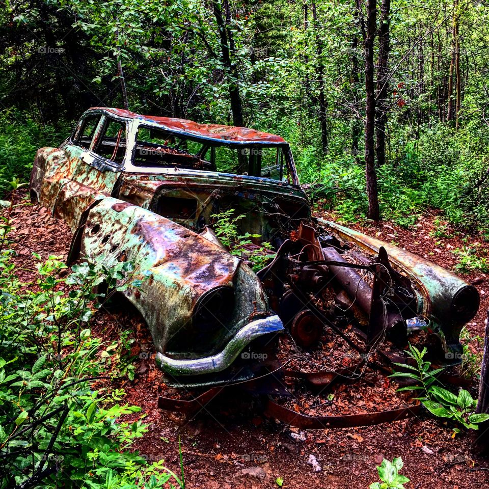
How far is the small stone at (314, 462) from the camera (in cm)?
244.5
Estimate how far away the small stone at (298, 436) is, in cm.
262.3
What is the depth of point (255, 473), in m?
2.266
